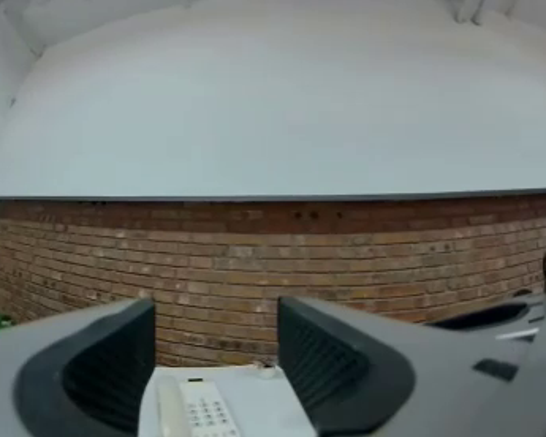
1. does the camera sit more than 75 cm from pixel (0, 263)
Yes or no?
yes
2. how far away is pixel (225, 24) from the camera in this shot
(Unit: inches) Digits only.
49.6
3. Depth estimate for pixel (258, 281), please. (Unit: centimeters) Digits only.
104.9
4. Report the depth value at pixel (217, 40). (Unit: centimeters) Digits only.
122.2
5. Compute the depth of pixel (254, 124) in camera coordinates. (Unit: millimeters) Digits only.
1066
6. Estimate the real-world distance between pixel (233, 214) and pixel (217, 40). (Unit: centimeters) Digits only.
111.0
